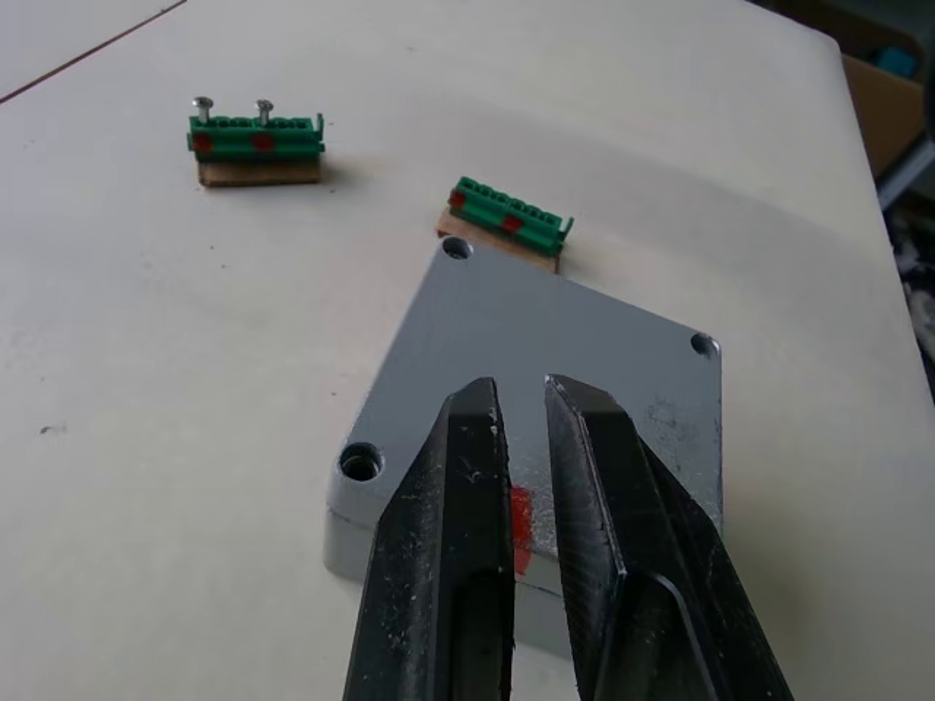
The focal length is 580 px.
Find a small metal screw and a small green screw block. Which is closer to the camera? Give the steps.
Small metal screw: at (202, 102), depth ≈ 20.1 cm
Small green screw block: at (475, 203), depth ≈ 22.4 cm
Compare the depths: 20.1 < 22.4
Closer: small metal screw
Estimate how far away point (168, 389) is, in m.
0.162
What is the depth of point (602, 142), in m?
0.299
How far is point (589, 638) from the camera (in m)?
0.066
